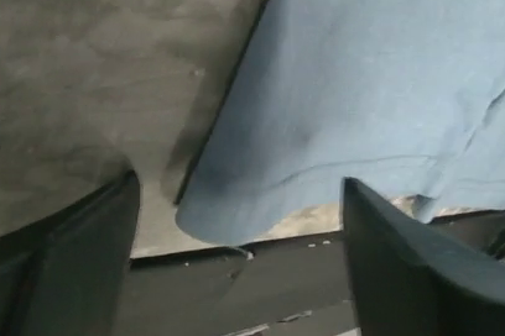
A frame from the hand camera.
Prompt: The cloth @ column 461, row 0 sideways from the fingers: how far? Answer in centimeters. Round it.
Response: 8 centimeters to the right

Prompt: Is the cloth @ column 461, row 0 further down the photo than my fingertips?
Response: no

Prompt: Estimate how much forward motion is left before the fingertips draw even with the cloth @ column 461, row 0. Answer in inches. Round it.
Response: 2 inches

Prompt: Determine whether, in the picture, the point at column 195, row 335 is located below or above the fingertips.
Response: below

